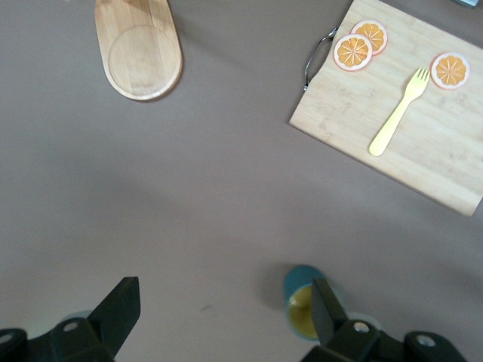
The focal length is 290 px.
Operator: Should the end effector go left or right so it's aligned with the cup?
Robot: Right
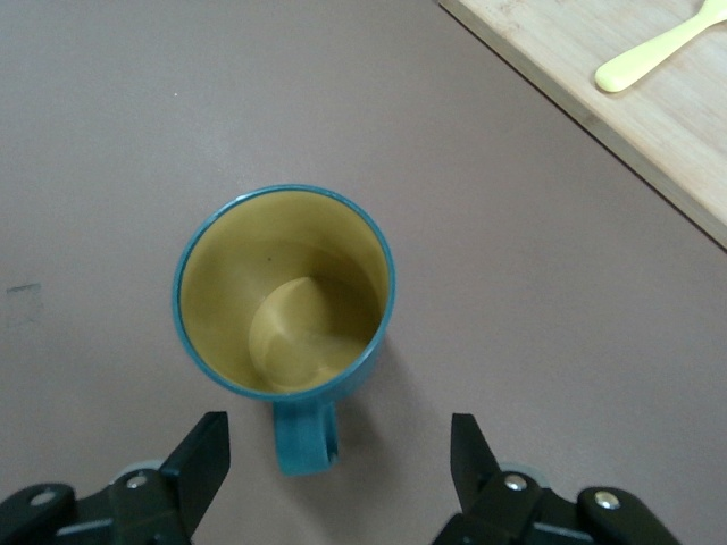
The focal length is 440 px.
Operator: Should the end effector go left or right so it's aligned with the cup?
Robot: Left
